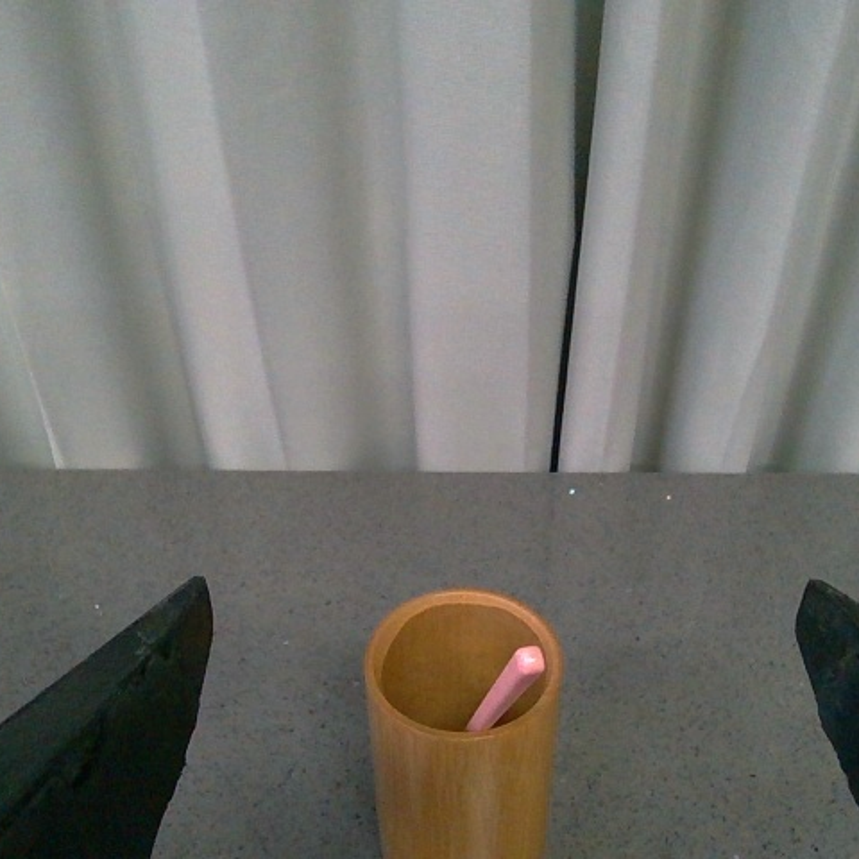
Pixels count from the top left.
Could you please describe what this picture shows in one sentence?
A wooden-looking cylindrical cup holding a pink stick stands on a grey surface between two dark gripper fingers, with pale curtains behind it.
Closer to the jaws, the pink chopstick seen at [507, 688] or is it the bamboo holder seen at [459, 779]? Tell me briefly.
It's the pink chopstick that's closer.
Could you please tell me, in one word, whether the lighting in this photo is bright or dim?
Dim
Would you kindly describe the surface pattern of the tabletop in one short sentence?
The tabletop is grey with fine dark and light speckles.
